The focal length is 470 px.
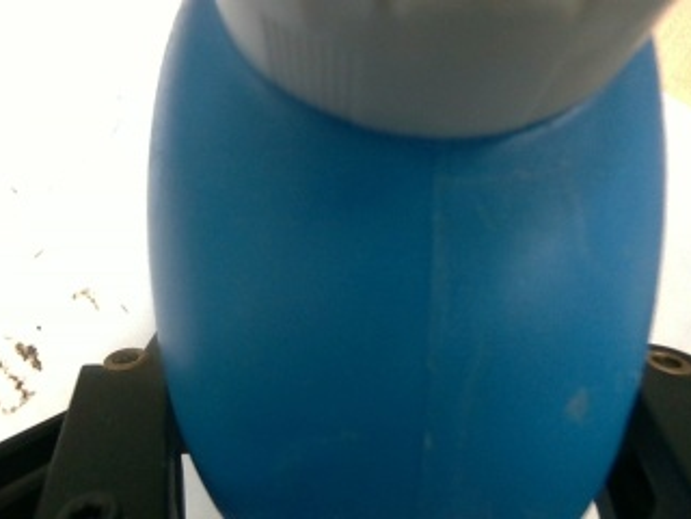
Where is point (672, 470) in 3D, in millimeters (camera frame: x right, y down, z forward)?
(42, 27, 62)

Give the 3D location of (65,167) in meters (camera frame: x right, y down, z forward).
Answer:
(-0.142, -0.047, 0.228)

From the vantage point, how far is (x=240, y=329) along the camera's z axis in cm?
6.0

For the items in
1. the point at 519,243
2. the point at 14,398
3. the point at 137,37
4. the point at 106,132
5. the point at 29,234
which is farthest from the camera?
the point at 137,37

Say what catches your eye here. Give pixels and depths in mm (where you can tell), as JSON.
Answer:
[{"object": "bottle", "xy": [409, 301], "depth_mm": 56}, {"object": "white cap", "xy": [441, 55]}]

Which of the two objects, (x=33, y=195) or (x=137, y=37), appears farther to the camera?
(x=137, y=37)

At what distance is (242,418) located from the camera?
62 mm

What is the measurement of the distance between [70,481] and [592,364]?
0.07 m

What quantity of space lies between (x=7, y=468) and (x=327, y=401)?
0.05 m

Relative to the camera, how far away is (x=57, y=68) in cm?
25.1

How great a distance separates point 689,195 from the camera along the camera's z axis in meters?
0.24

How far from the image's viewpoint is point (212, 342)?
0.06 metres

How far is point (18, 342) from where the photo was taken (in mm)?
195

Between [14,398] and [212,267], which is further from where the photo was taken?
[14,398]

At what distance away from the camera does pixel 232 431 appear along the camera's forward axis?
63 millimetres

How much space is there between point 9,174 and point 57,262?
0.06 metres

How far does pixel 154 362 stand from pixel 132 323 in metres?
0.14

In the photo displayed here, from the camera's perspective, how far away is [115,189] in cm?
22.5
